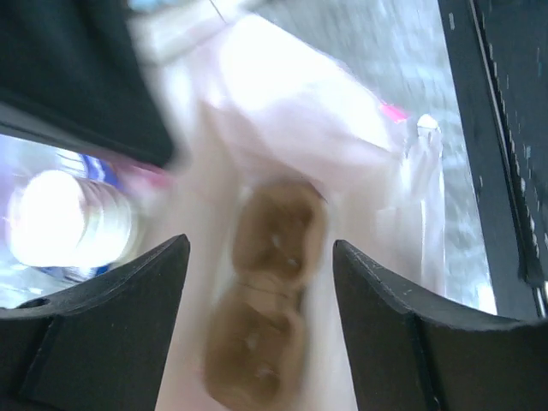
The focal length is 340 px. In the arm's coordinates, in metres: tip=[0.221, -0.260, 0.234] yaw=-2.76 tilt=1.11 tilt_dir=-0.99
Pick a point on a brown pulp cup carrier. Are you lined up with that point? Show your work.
Brown pulp cup carrier: at (248, 329)
Going straight down, the gripper lands at: (346, 262)
Gap right in the picture ≈ -0.080 m
Gap up in the picture ≈ -0.064 m
Picture right, in the arm's axes = (cos(yaw), sin(yaw)) = (cos(-2.76), sin(-2.76)) = (-0.928, -0.372)
Picture up, in the arm's axes = (-sin(yaw), cos(yaw)) = (0.372, -0.928)
Move = gap right · picture right + gap up · picture up = -0.080 · (-0.928, -0.372) + (-0.064) · (0.372, -0.928) = (0.050, 0.089) m
Target = tip + move = (0.221, -0.260) + (0.050, 0.089) = (0.271, -0.171) m
Distance to move = √(0.050² + 0.089²) = 0.102 m
Lined up (within 0.02 m)? 0.102 ≥ 0.02, so no
